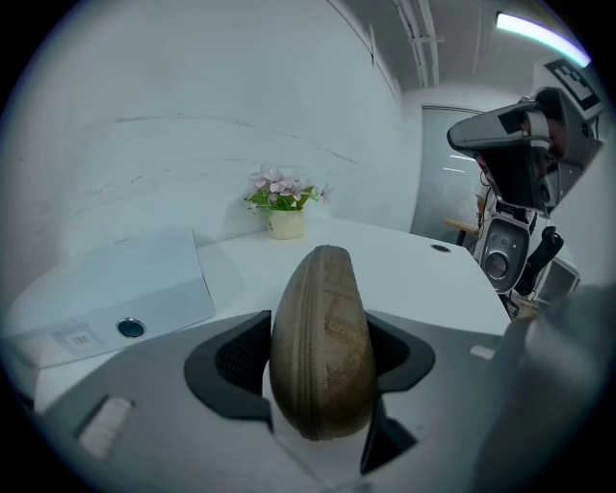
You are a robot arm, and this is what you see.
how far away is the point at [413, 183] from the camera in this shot About 1787 millimetres from the camera.
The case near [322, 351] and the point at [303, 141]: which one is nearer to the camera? Should be the case near [322, 351].
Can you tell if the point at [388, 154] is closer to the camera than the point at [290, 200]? No.
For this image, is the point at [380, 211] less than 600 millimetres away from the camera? No.
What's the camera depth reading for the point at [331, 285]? It's about 97 millimetres away.
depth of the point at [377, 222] 1374 millimetres.
